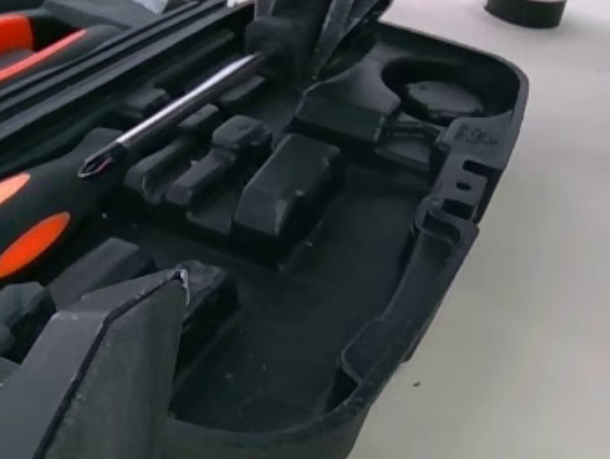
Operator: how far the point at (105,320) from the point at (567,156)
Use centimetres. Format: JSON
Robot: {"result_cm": 26.2}
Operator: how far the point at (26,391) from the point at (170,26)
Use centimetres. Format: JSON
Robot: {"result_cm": 24.8}
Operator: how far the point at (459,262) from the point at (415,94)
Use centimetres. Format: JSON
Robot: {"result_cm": 11.7}
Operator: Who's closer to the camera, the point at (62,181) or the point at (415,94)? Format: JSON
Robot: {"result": "point at (62,181)"}
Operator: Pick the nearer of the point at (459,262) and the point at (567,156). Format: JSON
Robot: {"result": "point at (459,262)"}
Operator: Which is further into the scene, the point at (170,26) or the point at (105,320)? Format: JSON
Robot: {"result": "point at (170,26)"}
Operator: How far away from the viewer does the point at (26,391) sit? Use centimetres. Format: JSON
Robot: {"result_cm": 6.9}
